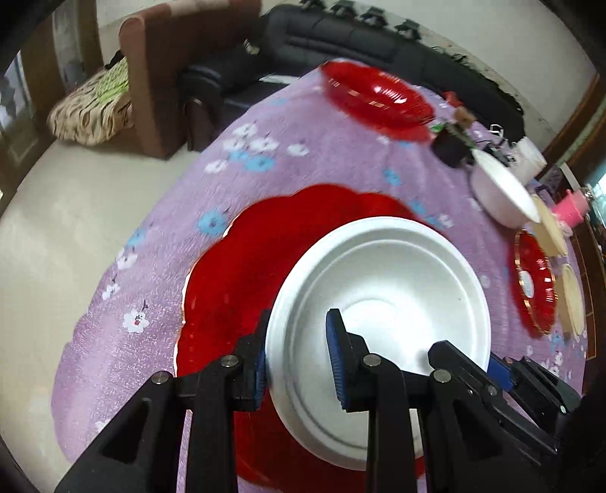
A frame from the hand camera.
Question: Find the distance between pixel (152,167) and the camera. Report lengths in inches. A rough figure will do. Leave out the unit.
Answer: 43

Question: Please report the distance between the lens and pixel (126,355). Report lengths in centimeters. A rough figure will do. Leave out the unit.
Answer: 11

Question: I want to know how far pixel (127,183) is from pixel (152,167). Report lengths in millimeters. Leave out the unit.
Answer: 178

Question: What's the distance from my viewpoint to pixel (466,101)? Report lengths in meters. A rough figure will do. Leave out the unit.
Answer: 0.88

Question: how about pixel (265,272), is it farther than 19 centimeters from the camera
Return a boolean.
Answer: False

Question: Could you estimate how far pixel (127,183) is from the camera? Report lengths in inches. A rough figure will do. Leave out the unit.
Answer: 41

